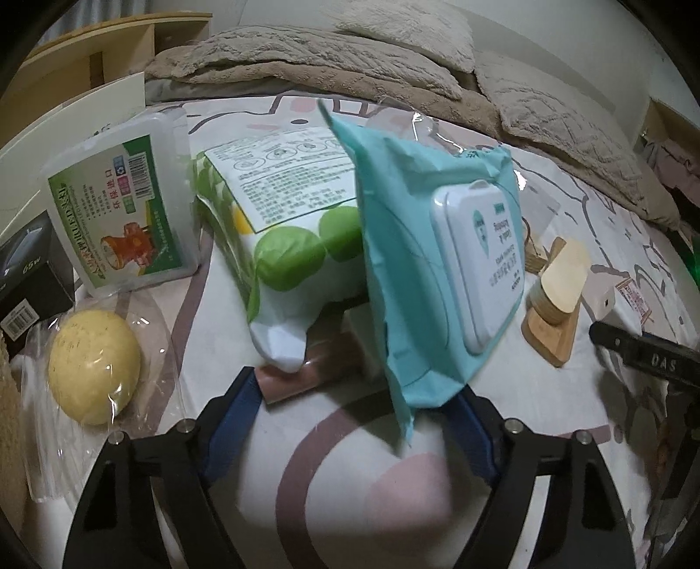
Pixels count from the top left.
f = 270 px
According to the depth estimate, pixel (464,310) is 8 centimeters from the camera.
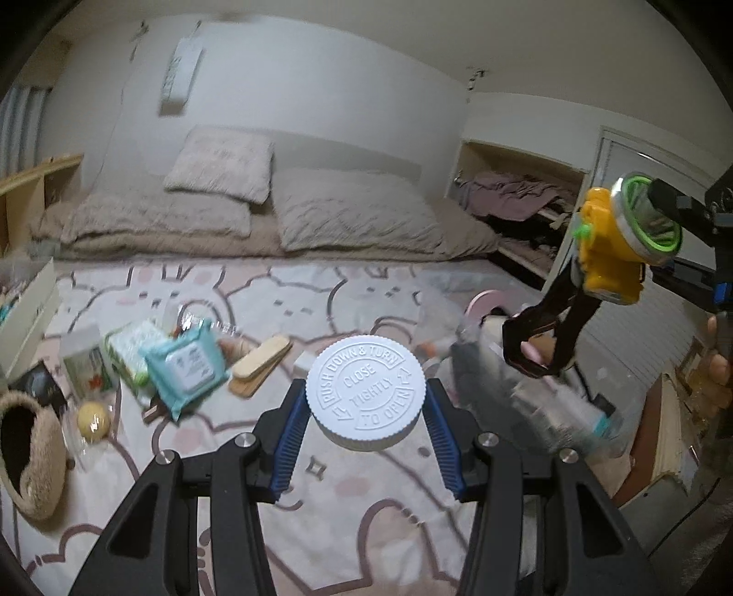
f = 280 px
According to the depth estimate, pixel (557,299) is 19 centimeters from the camera.
